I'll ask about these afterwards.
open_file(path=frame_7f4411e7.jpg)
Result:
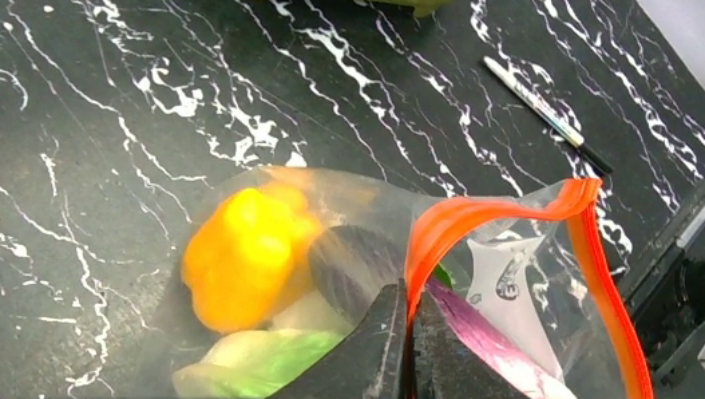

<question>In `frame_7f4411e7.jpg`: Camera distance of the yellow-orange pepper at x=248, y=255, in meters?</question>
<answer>0.308</answer>
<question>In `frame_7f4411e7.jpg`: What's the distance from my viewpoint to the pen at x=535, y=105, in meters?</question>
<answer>0.527</answer>
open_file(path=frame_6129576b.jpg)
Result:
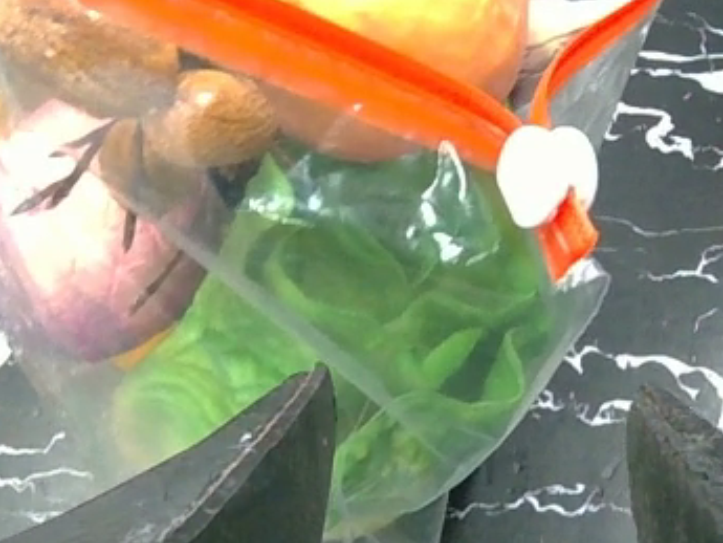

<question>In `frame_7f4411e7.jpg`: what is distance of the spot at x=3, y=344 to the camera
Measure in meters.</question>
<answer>0.322</answer>
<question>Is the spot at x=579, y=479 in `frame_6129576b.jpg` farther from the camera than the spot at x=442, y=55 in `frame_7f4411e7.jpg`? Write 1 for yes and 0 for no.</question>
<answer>0</answer>
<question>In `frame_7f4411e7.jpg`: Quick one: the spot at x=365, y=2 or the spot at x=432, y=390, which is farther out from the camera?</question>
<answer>spot at x=365, y=2</answer>
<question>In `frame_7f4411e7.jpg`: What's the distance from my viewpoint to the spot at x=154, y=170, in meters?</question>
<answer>0.385</answer>
